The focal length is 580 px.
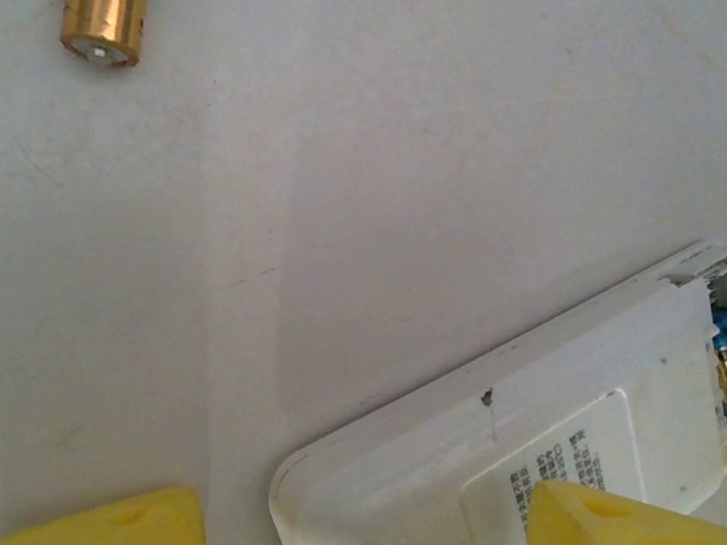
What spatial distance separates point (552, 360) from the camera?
104mm

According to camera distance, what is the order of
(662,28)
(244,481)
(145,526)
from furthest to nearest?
(662,28), (244,481), (145,526)

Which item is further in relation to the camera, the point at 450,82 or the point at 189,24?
the point at 450,82

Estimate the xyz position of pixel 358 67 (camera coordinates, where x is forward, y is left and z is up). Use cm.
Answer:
(10.2, 0.1, 3.6)

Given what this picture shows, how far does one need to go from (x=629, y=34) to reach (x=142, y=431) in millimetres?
131

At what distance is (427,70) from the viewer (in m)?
0.109

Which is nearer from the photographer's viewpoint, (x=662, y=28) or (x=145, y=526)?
(x=145, y=526)

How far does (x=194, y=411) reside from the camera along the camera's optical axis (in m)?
0.090

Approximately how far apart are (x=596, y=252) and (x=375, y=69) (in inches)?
2.54

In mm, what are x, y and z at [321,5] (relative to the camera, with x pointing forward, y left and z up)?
(99, 7, 45)

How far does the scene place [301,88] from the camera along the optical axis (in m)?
0.098

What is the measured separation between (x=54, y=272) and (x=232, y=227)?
27 mm

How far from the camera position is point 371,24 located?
10.3 cm

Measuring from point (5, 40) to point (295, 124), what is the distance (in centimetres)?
4.3

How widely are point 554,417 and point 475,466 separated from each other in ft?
0.060

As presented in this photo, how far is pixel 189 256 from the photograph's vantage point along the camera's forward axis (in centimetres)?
9.0

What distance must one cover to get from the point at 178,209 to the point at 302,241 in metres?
0.021

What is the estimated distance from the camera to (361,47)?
103 mm

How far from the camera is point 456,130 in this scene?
11.2 cm

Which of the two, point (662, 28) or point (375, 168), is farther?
point (662, 28)

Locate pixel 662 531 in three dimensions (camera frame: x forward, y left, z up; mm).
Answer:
(71, -38, -33)

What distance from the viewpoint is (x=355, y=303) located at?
0.337 feet

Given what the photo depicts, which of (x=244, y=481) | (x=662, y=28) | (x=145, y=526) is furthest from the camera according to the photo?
(x=662, y=28)
